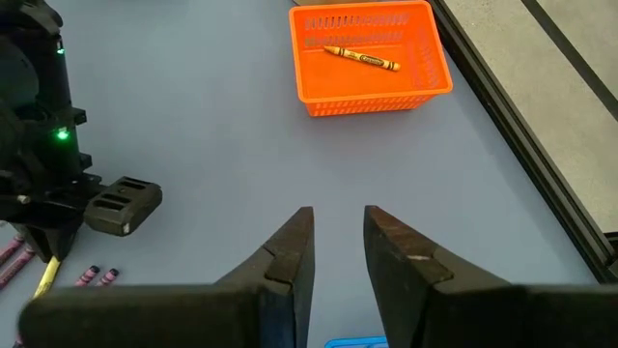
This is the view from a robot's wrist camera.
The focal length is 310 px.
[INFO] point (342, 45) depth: 15 in
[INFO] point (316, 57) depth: 15 in
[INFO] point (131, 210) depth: 9 in
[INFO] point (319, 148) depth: 13 in
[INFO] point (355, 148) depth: 14 in
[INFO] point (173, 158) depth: 13 in
